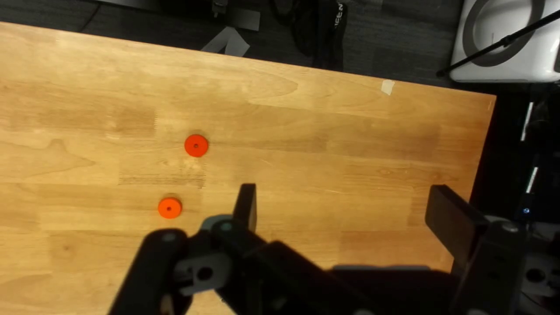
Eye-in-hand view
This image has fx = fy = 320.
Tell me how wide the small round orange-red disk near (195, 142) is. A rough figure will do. about 4 cm
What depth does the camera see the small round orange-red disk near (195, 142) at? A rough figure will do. about 52 cm
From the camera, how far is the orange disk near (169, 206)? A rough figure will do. about 52 cm
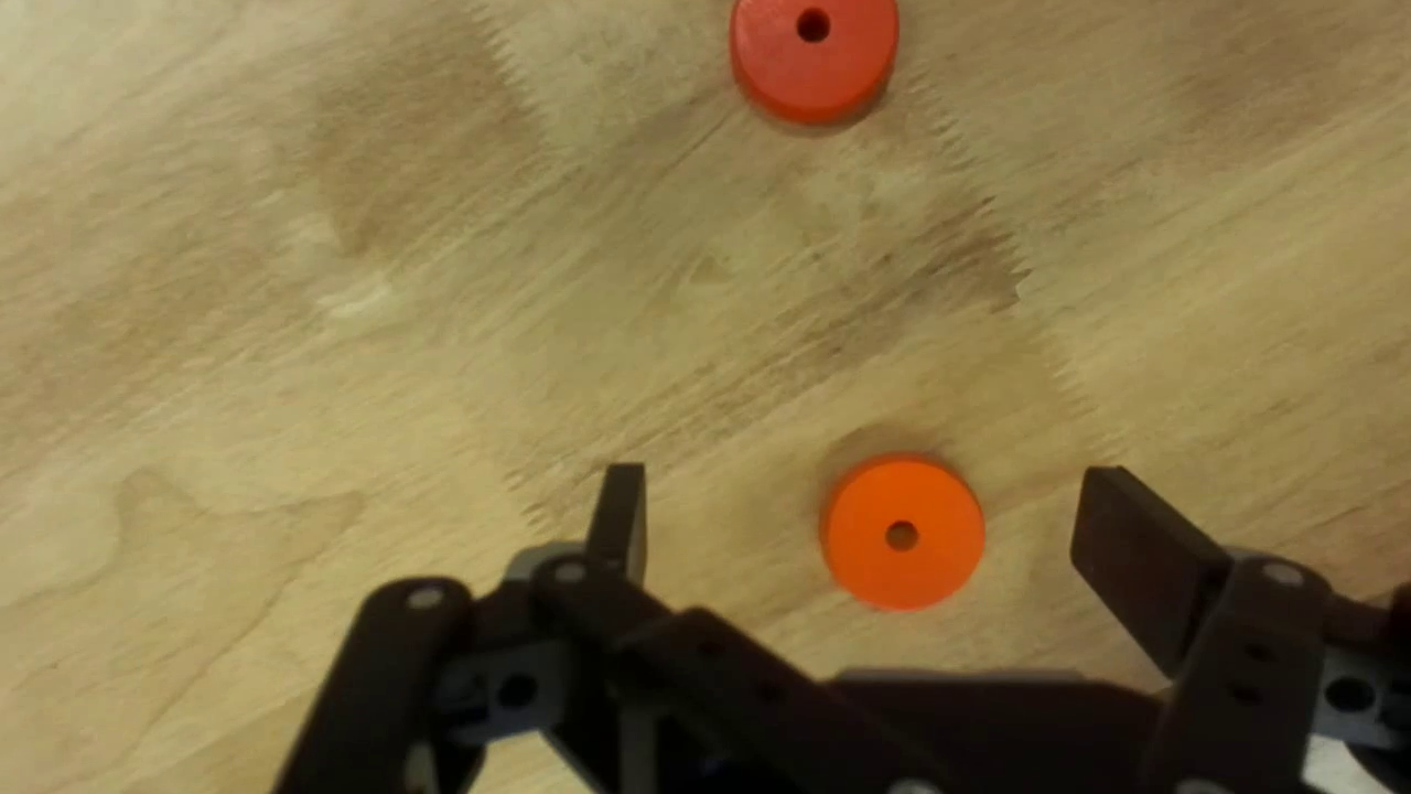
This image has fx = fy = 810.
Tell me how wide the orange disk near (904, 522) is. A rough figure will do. about 4 cm
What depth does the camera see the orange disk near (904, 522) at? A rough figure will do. about 18 cm
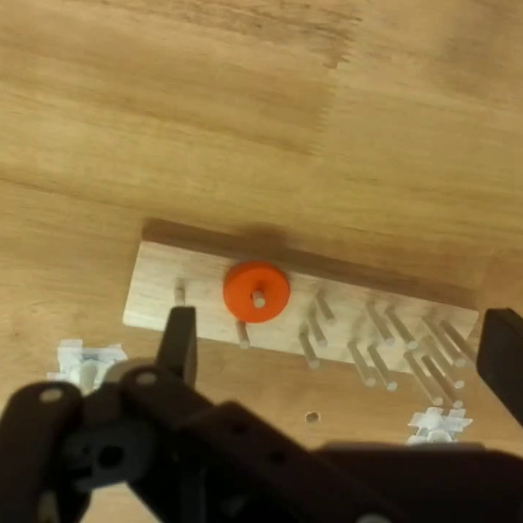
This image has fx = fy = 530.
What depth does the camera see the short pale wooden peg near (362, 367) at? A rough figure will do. about 31 cm
